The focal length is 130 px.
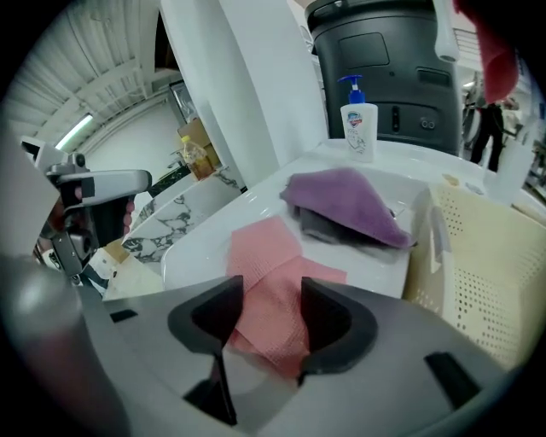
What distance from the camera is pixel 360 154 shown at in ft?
0.71

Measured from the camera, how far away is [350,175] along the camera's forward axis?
0.491 feet

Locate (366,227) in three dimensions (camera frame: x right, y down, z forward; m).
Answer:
(0.099, 0.012, 0.121)

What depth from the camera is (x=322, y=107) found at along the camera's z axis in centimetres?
30.1

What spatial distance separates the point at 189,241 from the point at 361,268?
0.23 m

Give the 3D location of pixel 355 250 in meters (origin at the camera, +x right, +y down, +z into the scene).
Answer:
(0.098, 0.042, 0.138)

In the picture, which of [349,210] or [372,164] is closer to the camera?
[349,210]

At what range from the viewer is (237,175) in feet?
1.53

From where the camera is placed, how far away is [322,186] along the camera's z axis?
6.70 inches

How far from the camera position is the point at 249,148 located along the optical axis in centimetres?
30.3

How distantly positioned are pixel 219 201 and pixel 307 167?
13.17 inches

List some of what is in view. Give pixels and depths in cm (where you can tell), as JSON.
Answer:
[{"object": "cream perforated basket", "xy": [486, 274]}, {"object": "pink towel", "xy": [269, 277]}, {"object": "soap pump bottle", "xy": [358, 120], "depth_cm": 17.7}, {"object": "purple towel", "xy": [350, 201], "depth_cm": 13.9}]

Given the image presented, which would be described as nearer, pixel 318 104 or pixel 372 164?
pixel 372 164

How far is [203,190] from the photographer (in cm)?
39.6

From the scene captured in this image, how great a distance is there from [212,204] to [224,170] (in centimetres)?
12.9

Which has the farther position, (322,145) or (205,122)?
(205,122)

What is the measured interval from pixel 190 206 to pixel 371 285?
48.1 centimetres

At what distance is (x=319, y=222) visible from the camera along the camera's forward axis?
16.1cm
